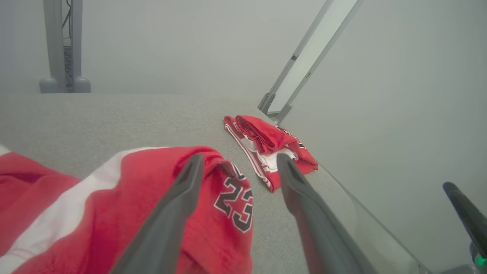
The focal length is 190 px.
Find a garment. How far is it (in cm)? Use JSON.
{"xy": [264, 140], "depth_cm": 36.0}
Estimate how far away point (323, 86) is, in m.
1.041
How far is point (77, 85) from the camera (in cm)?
51.9
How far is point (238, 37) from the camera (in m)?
0.765
